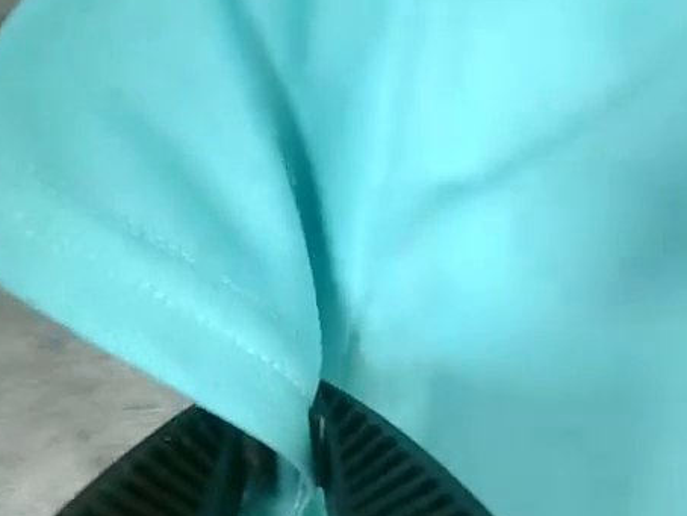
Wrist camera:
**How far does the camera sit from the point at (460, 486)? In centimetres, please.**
9.9 cm

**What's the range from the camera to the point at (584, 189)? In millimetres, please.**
134 mm

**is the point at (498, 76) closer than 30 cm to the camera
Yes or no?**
yes

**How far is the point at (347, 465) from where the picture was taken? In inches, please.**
4.2 in

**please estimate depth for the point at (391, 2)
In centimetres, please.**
11.8 cm

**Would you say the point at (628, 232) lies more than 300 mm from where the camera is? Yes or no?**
no

